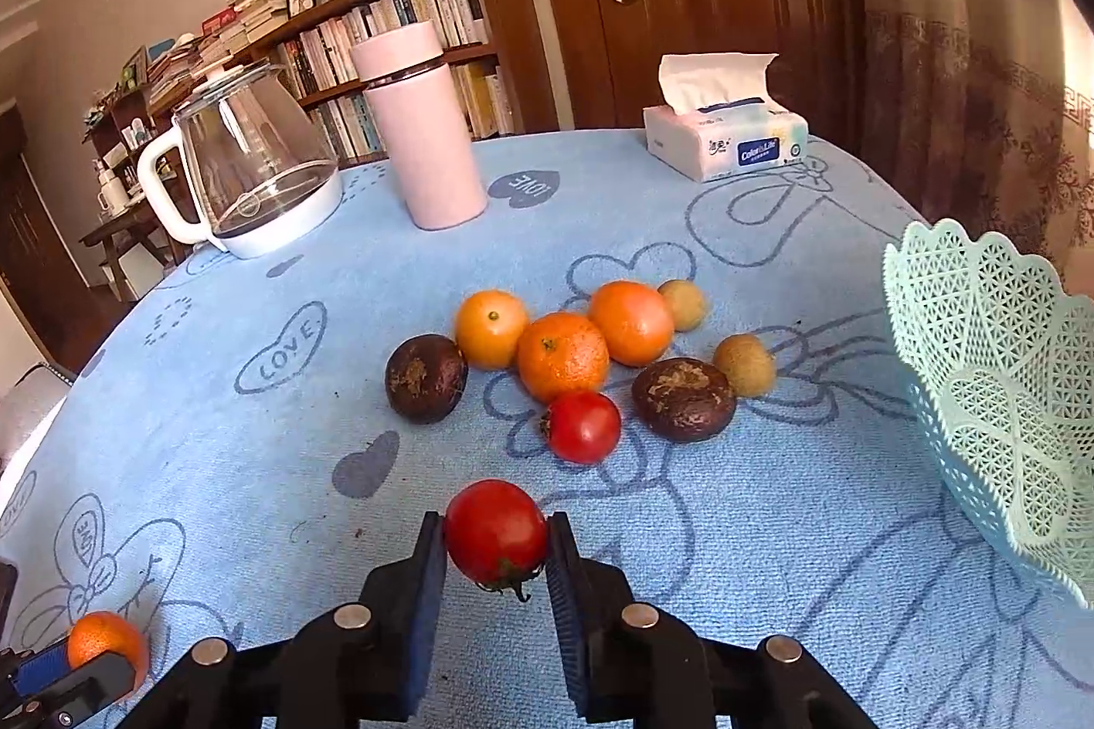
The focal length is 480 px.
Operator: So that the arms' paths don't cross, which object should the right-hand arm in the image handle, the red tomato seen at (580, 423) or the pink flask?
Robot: The red tomato
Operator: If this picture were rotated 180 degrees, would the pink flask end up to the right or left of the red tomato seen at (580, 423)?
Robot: Right
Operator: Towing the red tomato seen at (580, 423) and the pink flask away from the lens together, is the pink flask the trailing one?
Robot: No
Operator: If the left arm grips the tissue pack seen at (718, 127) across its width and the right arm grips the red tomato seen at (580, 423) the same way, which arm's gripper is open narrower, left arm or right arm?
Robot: Right arm
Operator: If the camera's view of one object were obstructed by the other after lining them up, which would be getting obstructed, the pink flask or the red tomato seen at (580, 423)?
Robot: The pink flask
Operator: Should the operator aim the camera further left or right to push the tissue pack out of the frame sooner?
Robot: Left
